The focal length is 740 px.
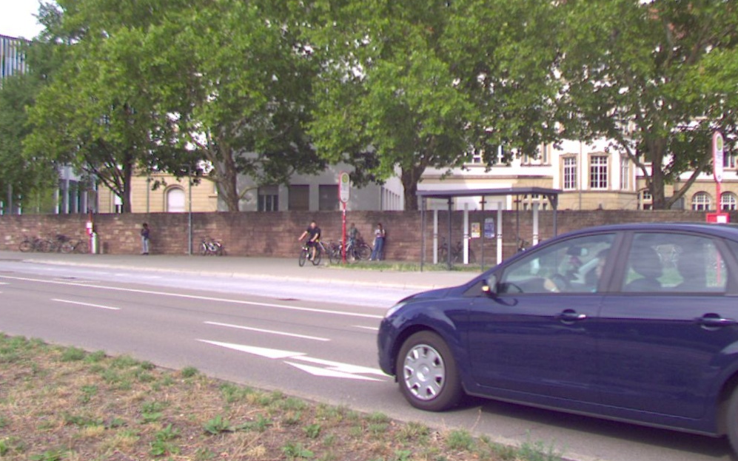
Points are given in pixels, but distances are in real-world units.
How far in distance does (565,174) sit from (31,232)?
3849 centimetres

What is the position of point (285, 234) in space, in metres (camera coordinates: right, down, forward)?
(-3.98, 0.21, 35.73)

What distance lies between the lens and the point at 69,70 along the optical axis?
36.2 m

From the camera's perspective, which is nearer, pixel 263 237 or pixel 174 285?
pixel 174 285

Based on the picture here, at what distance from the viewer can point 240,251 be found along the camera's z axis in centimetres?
3711

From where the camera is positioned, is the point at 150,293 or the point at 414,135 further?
the point at 414,135

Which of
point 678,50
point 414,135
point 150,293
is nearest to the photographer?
point 150,293

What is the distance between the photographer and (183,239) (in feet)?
128

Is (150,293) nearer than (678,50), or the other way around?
(150,293)

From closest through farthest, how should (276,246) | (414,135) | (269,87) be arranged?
(414,135)
(269,87)
(276,246)

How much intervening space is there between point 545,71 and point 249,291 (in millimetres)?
12120

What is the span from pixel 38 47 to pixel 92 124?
5.54m

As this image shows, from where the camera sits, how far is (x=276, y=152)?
3736cm

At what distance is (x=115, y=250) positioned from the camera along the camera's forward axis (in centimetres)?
4184

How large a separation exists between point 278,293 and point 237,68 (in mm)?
11470

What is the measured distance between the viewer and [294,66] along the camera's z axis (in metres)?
30.9

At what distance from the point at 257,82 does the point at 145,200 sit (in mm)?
37532

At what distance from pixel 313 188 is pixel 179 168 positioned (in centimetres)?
1088

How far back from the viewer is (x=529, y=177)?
60918mm

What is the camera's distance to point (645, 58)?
24058 mm

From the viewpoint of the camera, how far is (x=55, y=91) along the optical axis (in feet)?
120

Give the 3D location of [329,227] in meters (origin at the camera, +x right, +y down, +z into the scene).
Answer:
(-1.78, -0.13, 34.68)

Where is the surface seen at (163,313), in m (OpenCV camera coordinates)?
(-3.87, 1.53, 14.36)
